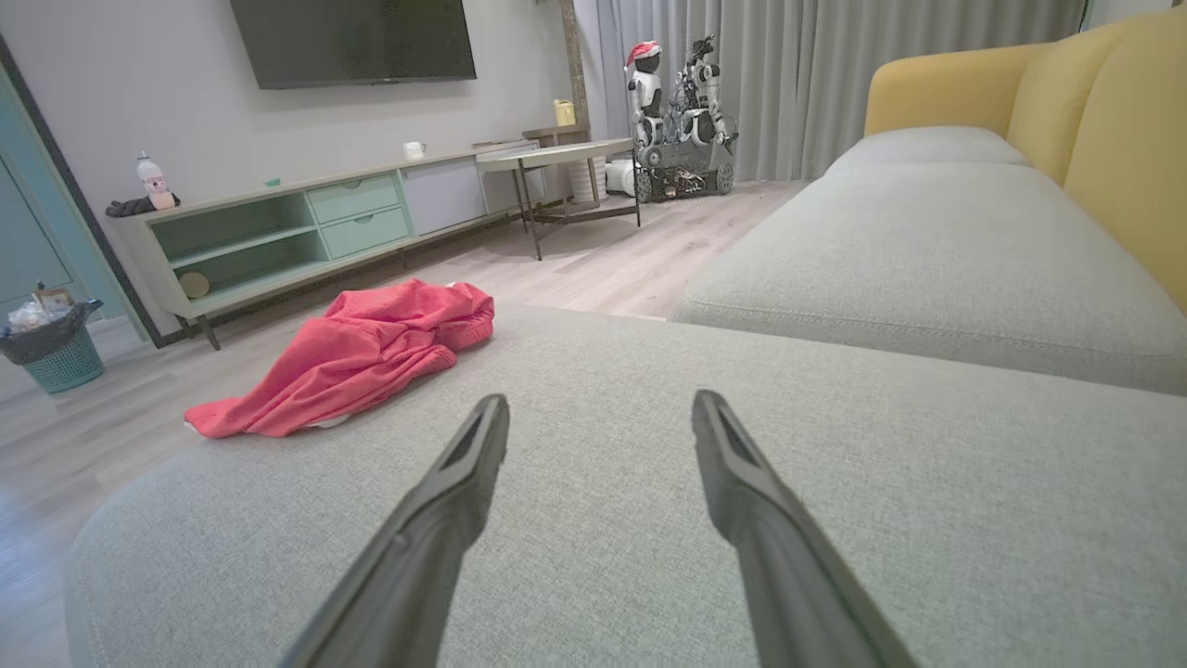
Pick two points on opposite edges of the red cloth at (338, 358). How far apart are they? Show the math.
Physical span ≈ 8.3 cm
Endpoints: (318, 318), (365, 410)
Span in pixels = √((365 - 318)² + (410 - 318)²) = 103 px
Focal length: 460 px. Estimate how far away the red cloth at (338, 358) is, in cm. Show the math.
Depth = focal length × physical span / span in pixels = 460 × 8.3 / 103 = 37.1 cm
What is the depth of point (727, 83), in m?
3.297
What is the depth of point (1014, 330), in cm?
43.9
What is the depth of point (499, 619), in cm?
20.2
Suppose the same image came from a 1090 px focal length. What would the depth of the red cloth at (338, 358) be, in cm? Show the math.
Depth = focal length × physical span / span in pixels = 1090 × 8.3 / 103 = 87.8 cm
